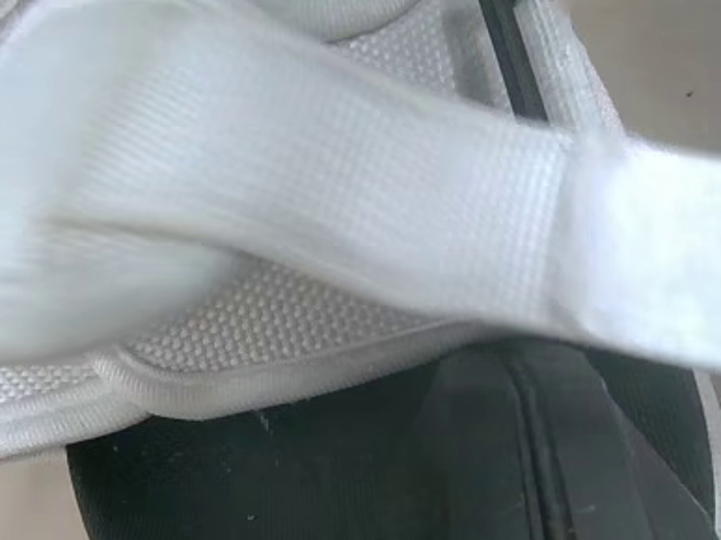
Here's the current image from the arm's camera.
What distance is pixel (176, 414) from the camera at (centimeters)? Around 10 centimeters.
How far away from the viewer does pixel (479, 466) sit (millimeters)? I'd estimate 61 millimeters.
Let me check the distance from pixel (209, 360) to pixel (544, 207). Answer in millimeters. Straight line: 47 millimeters.
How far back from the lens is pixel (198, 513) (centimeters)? 10 centimeters from the camera.
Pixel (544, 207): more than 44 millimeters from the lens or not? yep
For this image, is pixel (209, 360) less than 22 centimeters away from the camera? yep
